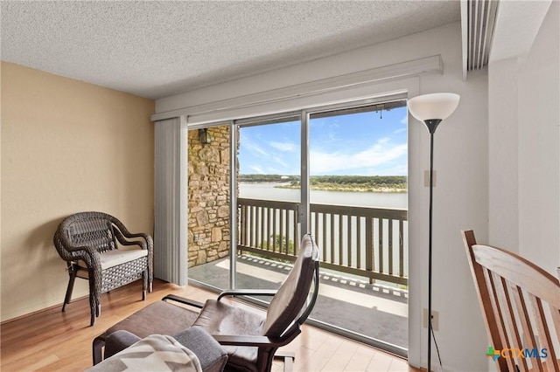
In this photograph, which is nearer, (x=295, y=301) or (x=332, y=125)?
(x=295, y=301)

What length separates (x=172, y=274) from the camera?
3473 millimetres

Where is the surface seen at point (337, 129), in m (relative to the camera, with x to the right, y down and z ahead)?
(0.53, -0.52, 2.55)

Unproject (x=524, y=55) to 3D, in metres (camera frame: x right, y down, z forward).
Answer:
(1.36, -0.73, 1.55)

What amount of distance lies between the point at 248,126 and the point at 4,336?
2855mm

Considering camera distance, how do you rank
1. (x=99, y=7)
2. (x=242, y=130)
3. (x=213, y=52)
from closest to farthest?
1. (x=99, y=7)
2. (x=213, y=52)
3. (x=242, y=130)

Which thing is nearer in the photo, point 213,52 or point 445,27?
point 445,27

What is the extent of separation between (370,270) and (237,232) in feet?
4.87

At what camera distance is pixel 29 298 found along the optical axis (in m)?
2.72

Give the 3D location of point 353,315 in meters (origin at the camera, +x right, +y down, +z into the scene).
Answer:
(0.69, 1.21, 2.58)

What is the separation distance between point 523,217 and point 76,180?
12.8 ft

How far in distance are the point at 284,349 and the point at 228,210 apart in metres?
1.63

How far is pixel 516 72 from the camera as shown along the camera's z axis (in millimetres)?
1560

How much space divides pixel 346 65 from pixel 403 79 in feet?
1.57

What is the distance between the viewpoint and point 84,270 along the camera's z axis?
2645mm

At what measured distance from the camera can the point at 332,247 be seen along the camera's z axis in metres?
2.98

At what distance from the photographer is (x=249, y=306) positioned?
2.85 m

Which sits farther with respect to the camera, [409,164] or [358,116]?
[358,116]

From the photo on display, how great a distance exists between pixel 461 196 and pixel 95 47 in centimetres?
296

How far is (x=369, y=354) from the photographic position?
82.1 inches

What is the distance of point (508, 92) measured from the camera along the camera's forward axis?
1577 millimetres

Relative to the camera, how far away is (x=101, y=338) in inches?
59.6

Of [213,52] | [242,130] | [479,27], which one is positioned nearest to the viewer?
[479,27]
